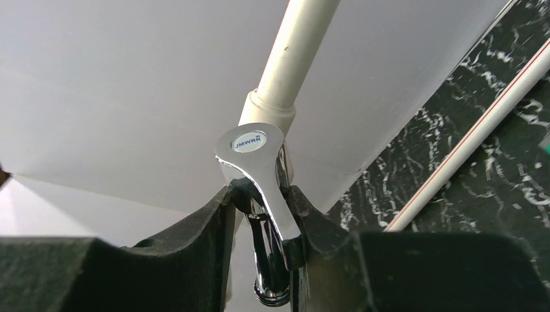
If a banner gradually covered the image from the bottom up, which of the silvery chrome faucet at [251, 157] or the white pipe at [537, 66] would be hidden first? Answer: the silvery chrome faucet
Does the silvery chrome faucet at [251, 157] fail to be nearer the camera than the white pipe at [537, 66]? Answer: no
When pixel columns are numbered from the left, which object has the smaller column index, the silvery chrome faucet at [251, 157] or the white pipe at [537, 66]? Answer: the silvery chrome faucet
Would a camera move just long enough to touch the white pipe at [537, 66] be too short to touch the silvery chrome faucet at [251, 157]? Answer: no
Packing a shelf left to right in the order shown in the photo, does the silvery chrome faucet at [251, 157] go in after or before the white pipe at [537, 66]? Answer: before
